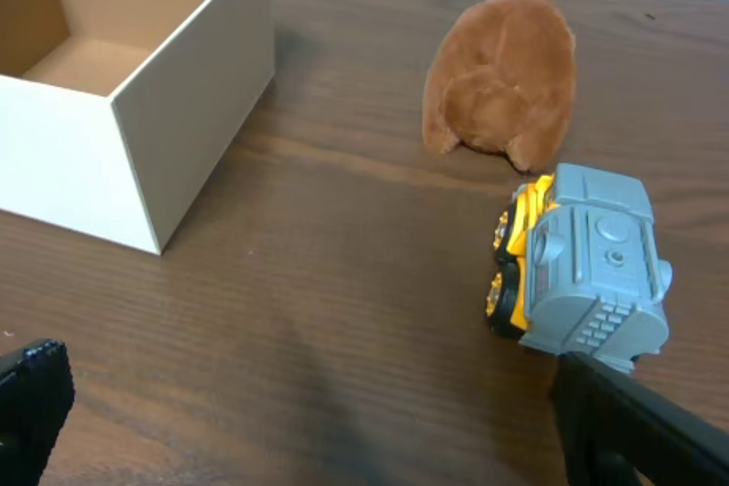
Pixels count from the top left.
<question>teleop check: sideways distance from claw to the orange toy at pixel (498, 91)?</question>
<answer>right 111 mm</answer>
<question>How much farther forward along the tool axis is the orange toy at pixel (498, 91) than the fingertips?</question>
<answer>229 mm</answer>
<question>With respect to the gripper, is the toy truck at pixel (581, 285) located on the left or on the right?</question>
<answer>right</answer>
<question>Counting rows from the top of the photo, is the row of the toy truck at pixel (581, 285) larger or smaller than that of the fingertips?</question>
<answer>smaller</answer>
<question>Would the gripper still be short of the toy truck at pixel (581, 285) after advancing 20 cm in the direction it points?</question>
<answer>no</answer>
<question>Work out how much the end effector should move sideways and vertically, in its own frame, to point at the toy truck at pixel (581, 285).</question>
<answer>right 102 mm / down 38 mm</answer>
